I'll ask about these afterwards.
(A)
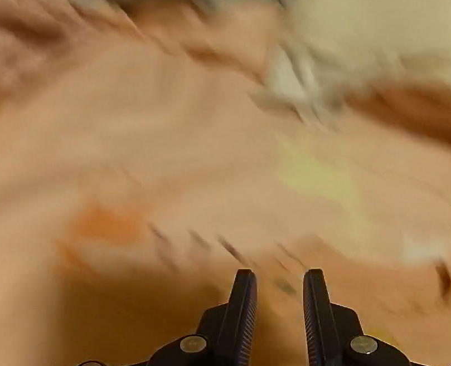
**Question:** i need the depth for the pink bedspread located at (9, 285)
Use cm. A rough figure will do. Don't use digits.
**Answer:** Fifteen centimetres

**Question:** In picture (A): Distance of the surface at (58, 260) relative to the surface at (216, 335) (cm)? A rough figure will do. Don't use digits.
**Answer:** Thirteen centimetres

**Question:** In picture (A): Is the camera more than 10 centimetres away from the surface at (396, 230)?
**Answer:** Yes

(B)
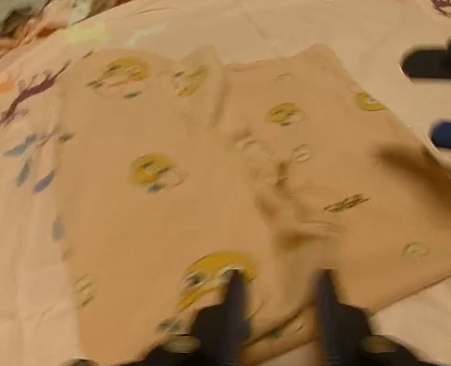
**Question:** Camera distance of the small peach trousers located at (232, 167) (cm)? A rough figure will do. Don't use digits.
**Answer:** Twenty centimetres

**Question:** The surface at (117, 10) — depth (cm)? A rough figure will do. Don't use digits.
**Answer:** Forty-six centimetres

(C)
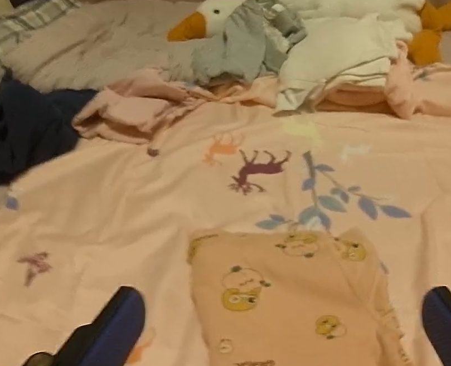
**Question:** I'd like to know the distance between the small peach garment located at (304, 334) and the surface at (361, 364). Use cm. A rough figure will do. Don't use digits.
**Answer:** Six centimetres

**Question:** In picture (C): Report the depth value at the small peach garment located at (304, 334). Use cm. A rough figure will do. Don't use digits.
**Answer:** Twenty-eight centimetres

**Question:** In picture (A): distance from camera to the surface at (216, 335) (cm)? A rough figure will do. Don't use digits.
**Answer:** Eight centimetres

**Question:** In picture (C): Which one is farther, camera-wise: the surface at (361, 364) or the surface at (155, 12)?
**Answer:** The surface at (155, 12)

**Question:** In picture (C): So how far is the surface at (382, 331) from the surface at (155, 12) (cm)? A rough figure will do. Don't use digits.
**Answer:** One hundred twenty-nine centimetres

